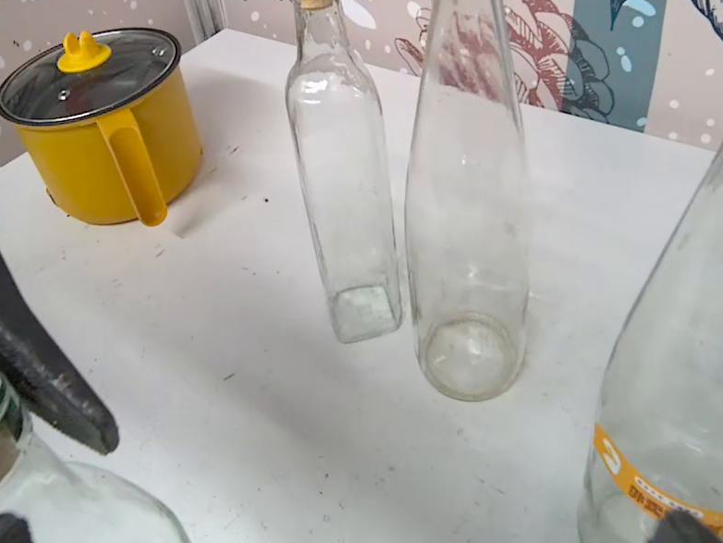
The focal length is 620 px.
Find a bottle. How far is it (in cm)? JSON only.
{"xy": [330, 100], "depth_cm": 36.2}
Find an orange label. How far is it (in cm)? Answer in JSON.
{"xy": [638, 486], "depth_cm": 25.8}
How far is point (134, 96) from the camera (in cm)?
54.4
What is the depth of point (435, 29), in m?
0.300
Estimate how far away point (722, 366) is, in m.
0.214
